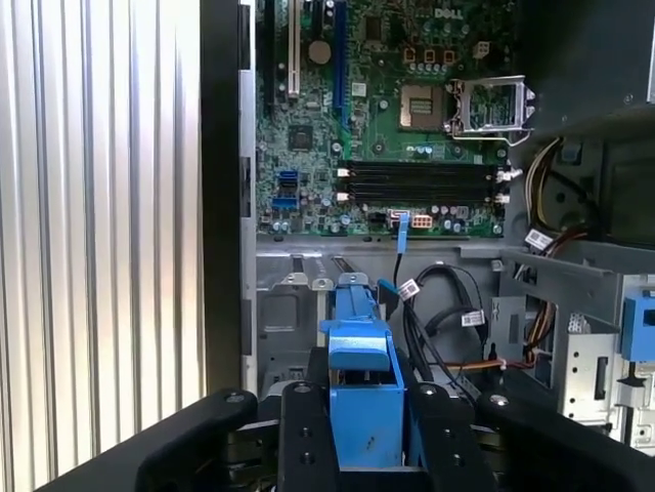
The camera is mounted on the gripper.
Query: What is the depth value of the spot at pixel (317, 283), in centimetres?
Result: That's 23.8 centimeters.
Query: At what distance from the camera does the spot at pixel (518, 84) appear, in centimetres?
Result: Depth: 36.4 centimeters.
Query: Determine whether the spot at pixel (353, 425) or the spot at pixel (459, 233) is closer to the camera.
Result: Should be the spot at pixel (353, 425).
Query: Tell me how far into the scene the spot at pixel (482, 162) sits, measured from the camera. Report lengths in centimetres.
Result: About 38.6 centimeters from the camera.
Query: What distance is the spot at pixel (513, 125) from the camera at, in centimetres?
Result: Somewhere near 36.8 centimeters.
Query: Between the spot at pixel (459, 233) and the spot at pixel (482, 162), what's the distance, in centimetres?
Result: Best guess: 7.1 centimeters.
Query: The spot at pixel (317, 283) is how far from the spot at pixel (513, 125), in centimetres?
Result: The distance is about 25.7 centimeters.
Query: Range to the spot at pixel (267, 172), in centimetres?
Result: Roughly 37.0 centimeters.
